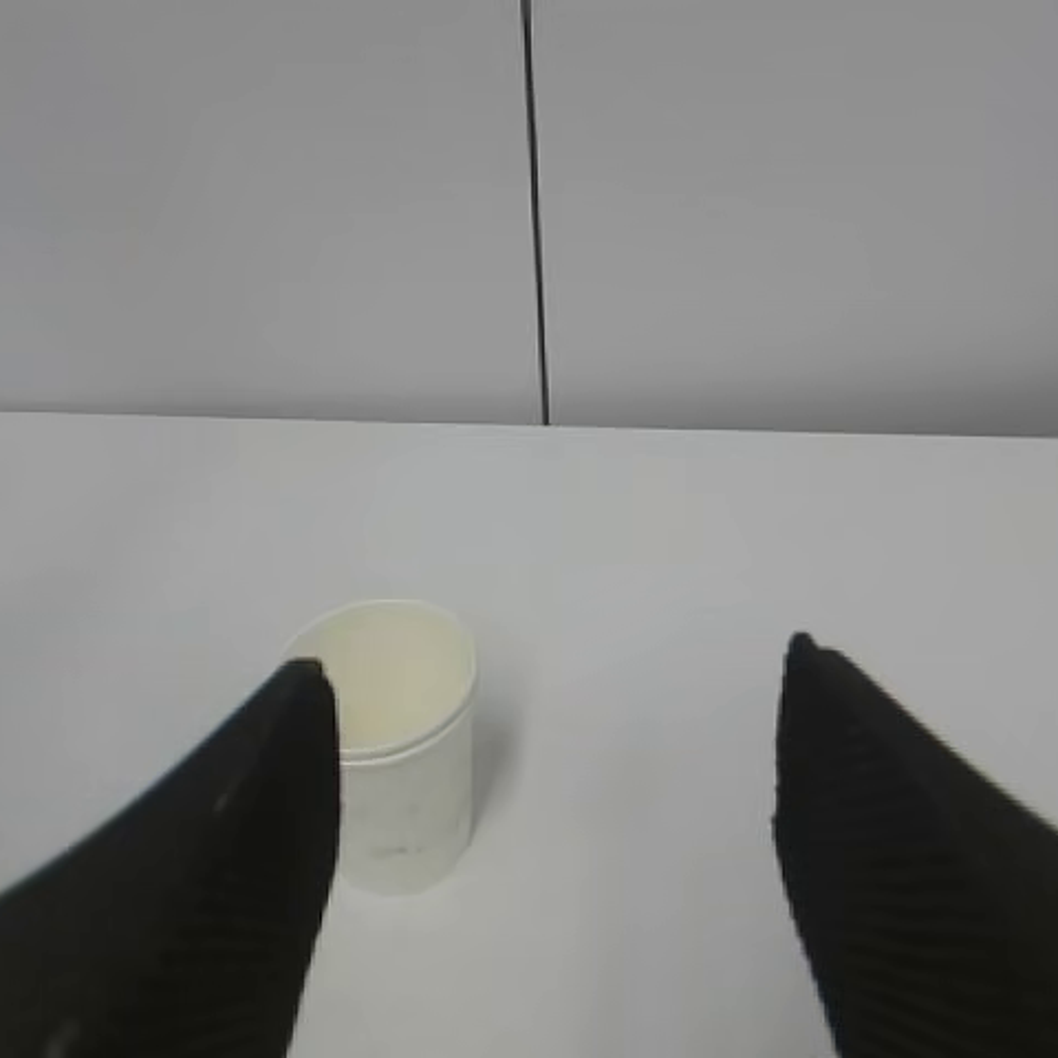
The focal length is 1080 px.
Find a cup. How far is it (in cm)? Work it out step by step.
Pixel: (397, 660)
Endpoints: (370, 602), (435, 881)
Size in pixels = sqrt((435 - 370)**2 + (881 - 602)**2) = 286 px
True size ~ 10.6 cm
Distance from the camera = focal length * true size / size in pixels = 1080 * 10.6 / 286 = 40.0 cm
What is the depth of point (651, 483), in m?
0.622
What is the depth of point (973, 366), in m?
0.659
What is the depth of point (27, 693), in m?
0.494
